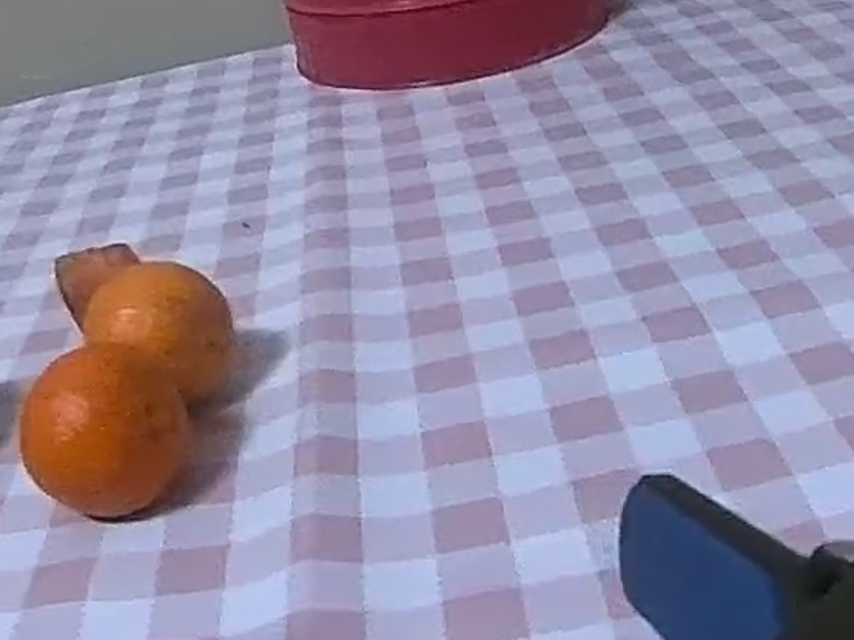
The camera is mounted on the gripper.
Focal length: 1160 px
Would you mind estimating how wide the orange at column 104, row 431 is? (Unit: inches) 1.5
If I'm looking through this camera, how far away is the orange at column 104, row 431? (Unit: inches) 9.3
